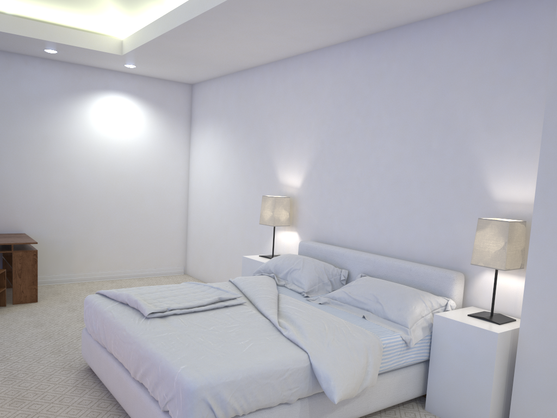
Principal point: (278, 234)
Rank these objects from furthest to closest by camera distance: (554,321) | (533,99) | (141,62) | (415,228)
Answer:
(141,62) > (415,228) > (533,99) > (554,321)

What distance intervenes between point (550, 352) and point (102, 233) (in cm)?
490

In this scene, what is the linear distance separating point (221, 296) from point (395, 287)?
1116 mm

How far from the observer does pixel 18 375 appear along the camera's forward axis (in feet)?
10.1

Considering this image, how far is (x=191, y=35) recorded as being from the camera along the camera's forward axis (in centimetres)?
404

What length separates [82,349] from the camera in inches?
127

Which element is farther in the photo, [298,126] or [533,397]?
[298,126]

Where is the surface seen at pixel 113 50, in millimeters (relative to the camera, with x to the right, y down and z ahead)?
(-1652, -1851, 4835)

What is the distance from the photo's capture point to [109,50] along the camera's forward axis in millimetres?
4809

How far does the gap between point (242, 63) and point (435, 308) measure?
325cm

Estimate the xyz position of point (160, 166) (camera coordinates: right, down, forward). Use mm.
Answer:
(-1507, -867, 6137)

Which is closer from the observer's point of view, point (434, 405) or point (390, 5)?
point (434, 405)

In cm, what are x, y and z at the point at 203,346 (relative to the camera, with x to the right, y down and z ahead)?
(-36, 54, 234)

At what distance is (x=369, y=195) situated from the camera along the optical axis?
381cm

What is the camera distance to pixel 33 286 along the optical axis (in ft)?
15.5

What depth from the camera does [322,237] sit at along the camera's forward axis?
14.0 ft

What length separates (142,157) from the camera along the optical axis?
5.99m

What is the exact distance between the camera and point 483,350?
260cm

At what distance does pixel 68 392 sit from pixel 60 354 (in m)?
0.66

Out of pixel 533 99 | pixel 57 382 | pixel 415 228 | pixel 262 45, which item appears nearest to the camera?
pixel 533 99

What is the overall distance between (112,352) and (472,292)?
2.24 m

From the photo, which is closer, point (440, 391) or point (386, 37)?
point (440, 391)

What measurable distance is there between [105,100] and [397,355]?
4.57 metres
